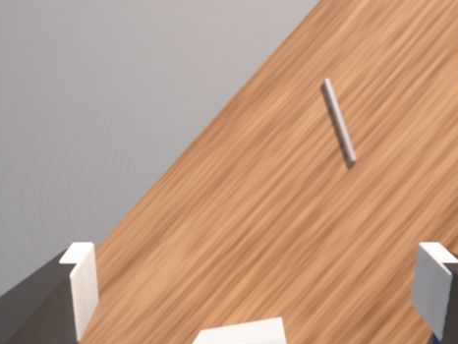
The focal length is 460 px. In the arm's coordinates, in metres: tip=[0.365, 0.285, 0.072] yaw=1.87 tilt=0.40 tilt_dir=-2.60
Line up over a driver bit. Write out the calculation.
Driver bit: pixel (339, 120)
Spot straight below the gripper: (261, 252)
Offset right in the picture ≈ 0.039 m
Offset up in the picture ≈ 0.066 m
Picture right, in the arm's axes = (cos(yaw), sin(yaw)) = (cos(1.87), sin(1.87)) = (-0.295, 0.956)
Picture up, in the arm's axes = (-sin(yaw), cos(yaw)) = (-0.956, -0.295)
Move = offset right × picture right + offset up × picture up = 0.039 × (-0.295, 0.956) + 0.066 × (-0.956, -0.295) = (-0.075, 0.018) m
Target = tip + move = (0.365, 0.285) + (-0.075, 0.018) = (0.290, 0.303) m
Length of the move = √((-0.075)² + 0.018²) = 0.077 m
Lined up before the move (within 0.02 m)? 0.077 ≥ 0.02, so no
